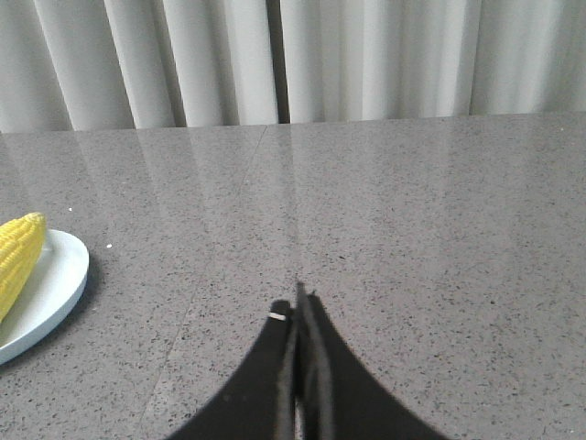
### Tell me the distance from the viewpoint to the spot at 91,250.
44.4cm

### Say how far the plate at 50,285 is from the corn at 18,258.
3.7cm

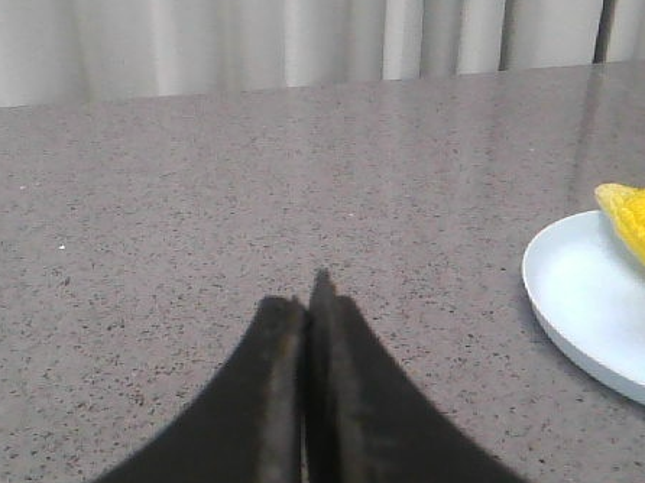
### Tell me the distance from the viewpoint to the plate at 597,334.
39.4cm

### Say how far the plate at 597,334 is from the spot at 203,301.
22.3cm

